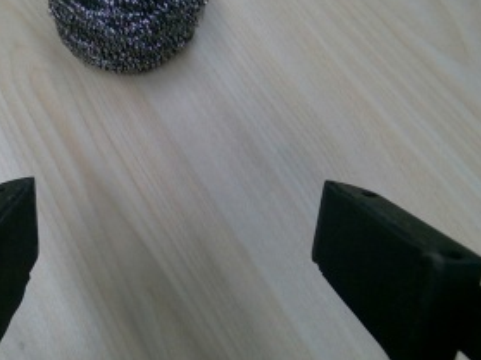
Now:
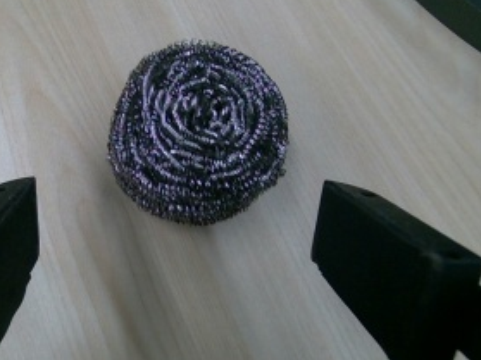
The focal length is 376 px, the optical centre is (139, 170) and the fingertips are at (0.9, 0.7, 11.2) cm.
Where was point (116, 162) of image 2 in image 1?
[55, 5]
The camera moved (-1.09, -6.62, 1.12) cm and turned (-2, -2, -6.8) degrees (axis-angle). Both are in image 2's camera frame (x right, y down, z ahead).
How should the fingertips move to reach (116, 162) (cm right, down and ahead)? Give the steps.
In image 1: (55, 5)
Lens distortion: small
With the camera's turn undone = (55, 5) rotated by (2, 2, 6.8) degrees = (88, -18)
Shift in y = -18 - 162 = -180 px
Pixels from centre = -18 - 170 = -188 px
Depth = (focal length * move down - pixels from centre * move ahead) / shift = (376 * (-6.62) - (-188) * 1.12) / (-180) = (-2489.12 - (-210.56)) / (-180) = -2278.56 / (-180) = 12.7 cm
Right of the camera = (x - centre x) * depth / focal length = (116 - 139) * 12.7 / 376 = -0.8 cm
Down from the camera = (y - centre y) * depth / focal length = (162 - 170) * 12.7 / 376 = -0.3 cm
Offset = (right, down, depth) - fingertips = (-0.8, -0.3, 12.7) - (0.9, 0.7, 11.2) = (-1.7, -1.0, 1.5) cm
Is that point where the fingertips would close? no
